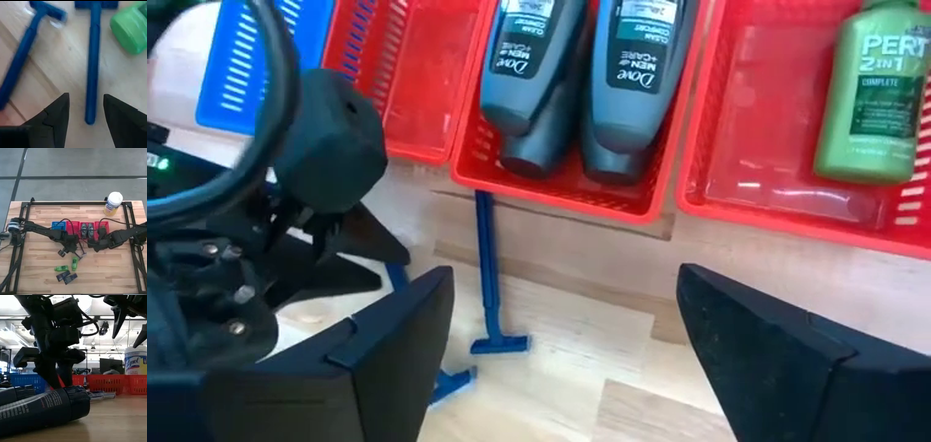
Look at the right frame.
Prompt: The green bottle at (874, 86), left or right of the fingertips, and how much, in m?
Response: Seen from the wrist camera, the green bottle at (874, 86) is offset from the fingertips by 0.153 m to the right.

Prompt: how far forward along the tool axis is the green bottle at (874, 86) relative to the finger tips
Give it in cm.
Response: Measured along the approach axis, the fingertips are short of the green bottle at (874, 86) by 10.8 cm.

